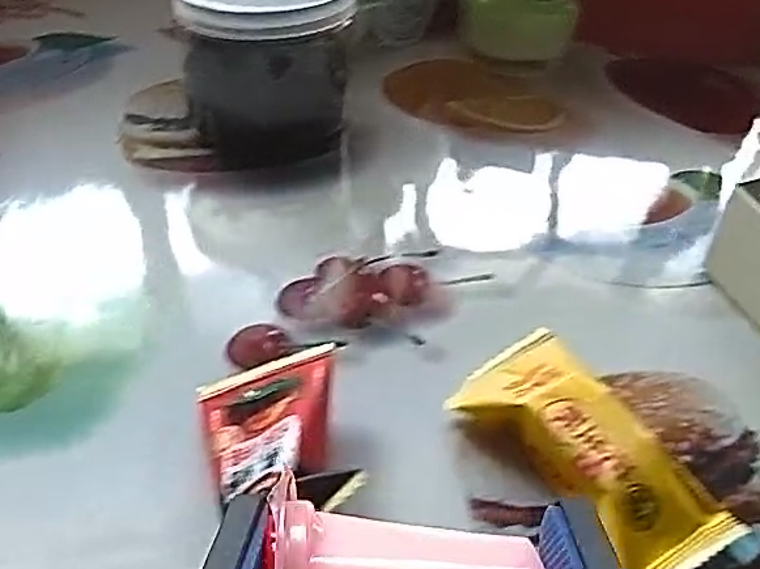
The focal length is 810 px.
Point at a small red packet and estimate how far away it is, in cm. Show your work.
Pixel: (266, 420)
Endpoints: (205, 447), (329, 404)
Span in the image = √((329 − 205)² + (447 − 404)²) = 131 px
Real span ≈ 3.4 cm
Depth = focal length × real span / span in the image = 810 × 3.4 / 131 = 21.0 cm
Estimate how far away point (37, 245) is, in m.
0.253
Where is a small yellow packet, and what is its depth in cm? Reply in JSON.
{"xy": [578, 432], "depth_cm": 19.2}
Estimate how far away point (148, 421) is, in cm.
20.6
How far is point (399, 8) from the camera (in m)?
0.371
